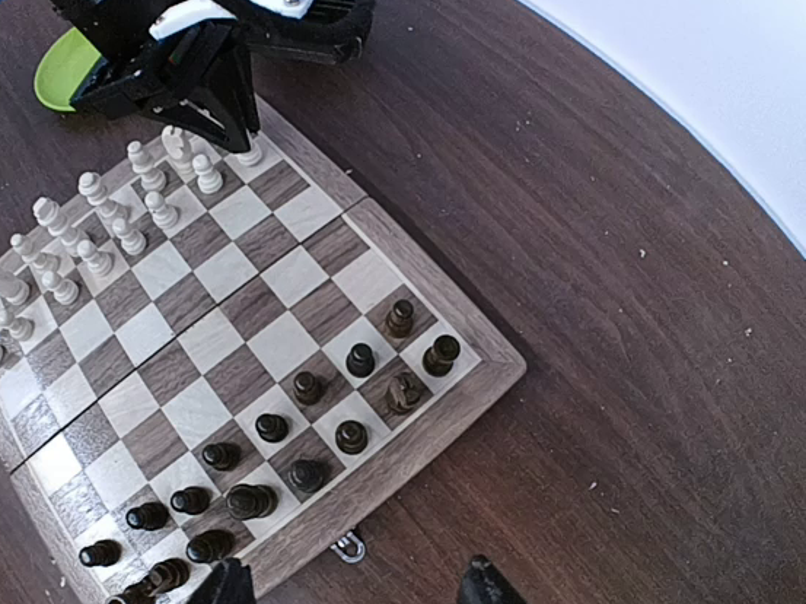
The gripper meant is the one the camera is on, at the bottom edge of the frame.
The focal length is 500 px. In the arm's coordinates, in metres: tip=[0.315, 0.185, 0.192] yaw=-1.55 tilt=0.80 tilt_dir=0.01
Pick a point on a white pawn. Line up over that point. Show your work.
White pawn: pixel (209, 177)
Going straight down, the gripper lands at: (352, 535)
Error right in the image: about -0.089 m
Error up in the image: about 0.213 m
Image right, in the arm's axes = (cos(yaw), sin(yaw)) = (cos(-1.55), sin(-1.55)) = (0.021, -1.000)
Image up, in the arm's axes = (-sin(yaw), cos(yaw)) = (1.000, 0.021)
Move = error right * image right + error up * image up = -0.089 * (0.021, -1.000) + 0.213 * (1.000, 0.021) = (0.211, 0.093) m
New position = tip + move = (0.315, 0.185) + (0.211, 0.093) = (0.526, 0.278) m
Length of the move = sqrt(0.211^2 + 0.093^2) = 0.231 m
Lined up to begin with (within 0.02 m)? 0.231 >= 0.02, so no
